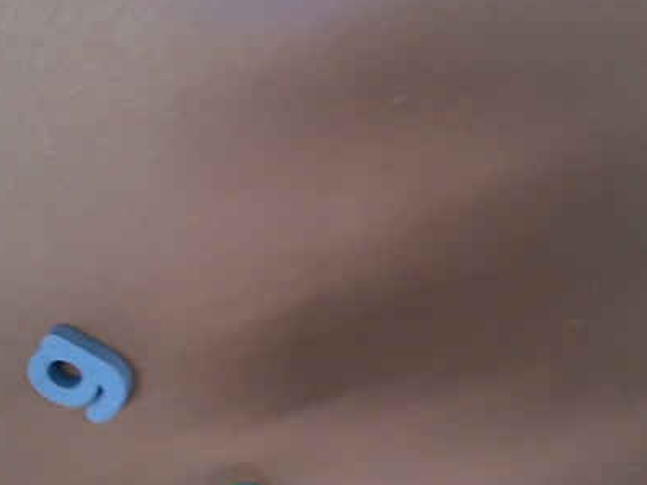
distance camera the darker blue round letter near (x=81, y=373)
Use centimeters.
About 20.7 centimeters.
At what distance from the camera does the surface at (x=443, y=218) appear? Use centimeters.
It's roughly 20.2 centimeters from the lens.
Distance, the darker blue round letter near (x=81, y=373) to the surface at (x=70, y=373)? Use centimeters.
About 1.0 centimeters, straight-line.
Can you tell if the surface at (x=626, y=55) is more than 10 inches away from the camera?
Nope.
